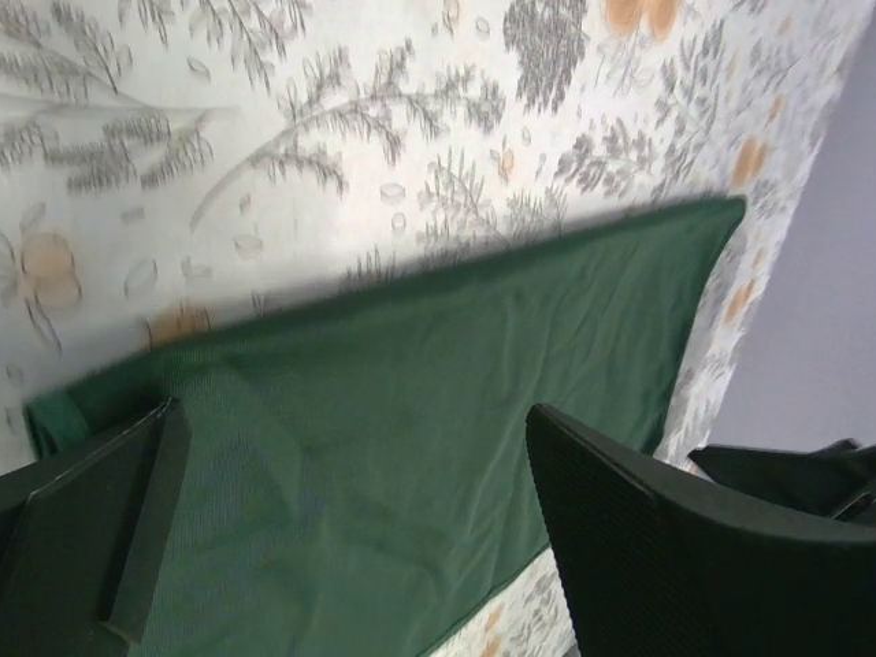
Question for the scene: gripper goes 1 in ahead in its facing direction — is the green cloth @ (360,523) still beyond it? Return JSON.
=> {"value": false}
